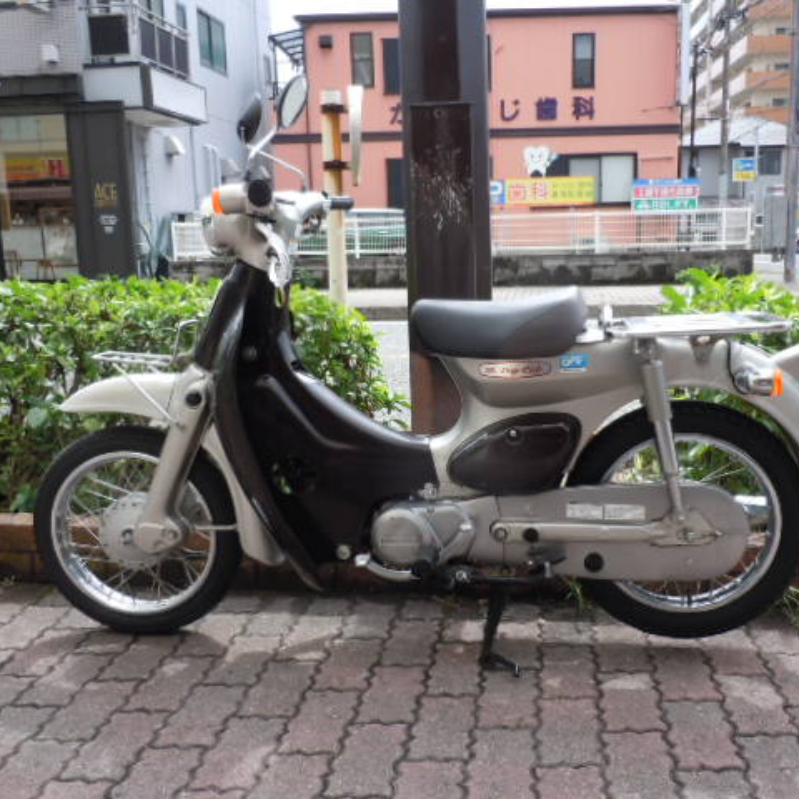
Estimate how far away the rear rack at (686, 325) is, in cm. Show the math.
Edge pixels: (603, 327), (791, 322)
Real size ≈ 36.4 cm
Apparent size = sqrt((791 - 603)^2 + (327 - 322)^2) = 188 px
Focal length ≈ 860 px
Depth = focal length * real size / apparent size = 860 * 36.4 / 188 = 166.5 cm
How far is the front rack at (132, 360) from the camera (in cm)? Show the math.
Edge pixels: (91, 358), (175, 360)
Real size ≈ 18.0 cm
Apparent size = sqrt((175 - 91)^2 + (360 - 358)^2) = 84 px
Depth = focal length * real size / apparent size = 860 * 18.0 / 84 = 184.3 cm
